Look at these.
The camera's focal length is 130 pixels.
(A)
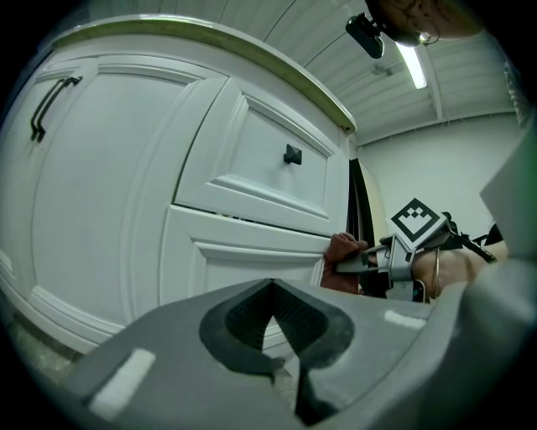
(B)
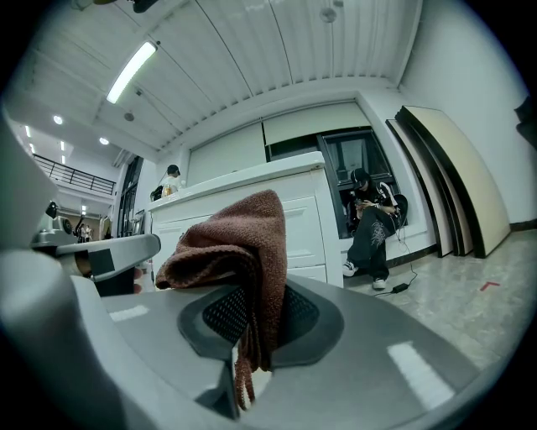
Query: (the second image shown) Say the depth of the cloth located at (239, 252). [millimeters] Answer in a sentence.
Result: Along the camera's viewing axis, the cloth located at (239, 252) is 59 mm out.
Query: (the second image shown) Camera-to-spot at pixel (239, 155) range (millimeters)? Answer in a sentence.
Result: The depth of the spot at pixel (239, 155) is 2049 mm.
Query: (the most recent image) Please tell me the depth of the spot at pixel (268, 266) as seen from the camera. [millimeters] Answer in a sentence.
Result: From where the picture was taken, the spot at pixel (268, 266) is about 62 mm away.
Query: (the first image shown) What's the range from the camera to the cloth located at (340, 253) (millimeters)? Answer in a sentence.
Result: In camera coordinates, the cloth located at (340, 253) has a depth of 191 mm.
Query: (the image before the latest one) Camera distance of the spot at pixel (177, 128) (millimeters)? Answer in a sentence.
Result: The spot at pixel (177, 128) appears at a camera distance of 116 mm.
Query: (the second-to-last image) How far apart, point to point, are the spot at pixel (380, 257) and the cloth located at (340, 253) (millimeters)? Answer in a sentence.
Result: The cloth located at (340, 253) lies at a distance from the spot at pixel (380, 257) of about 64 mm.
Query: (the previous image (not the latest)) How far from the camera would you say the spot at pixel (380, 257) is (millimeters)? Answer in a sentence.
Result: The distance from the camera to the spot at pixel (380, 257) comes out to 144 mm.
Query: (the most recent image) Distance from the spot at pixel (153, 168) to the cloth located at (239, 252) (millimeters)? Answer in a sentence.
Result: The distance from the cloth located at (239, 252) to the spot at pixel (153, 168) is 4347 mm.
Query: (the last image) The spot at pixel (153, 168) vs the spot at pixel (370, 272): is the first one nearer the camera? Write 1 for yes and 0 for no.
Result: 0
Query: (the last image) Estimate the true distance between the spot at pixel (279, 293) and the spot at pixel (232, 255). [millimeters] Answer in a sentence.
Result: The direct distance between the spot at pixel (279, 293) and the spot at pixel (232, 255) works out to 33 mm.
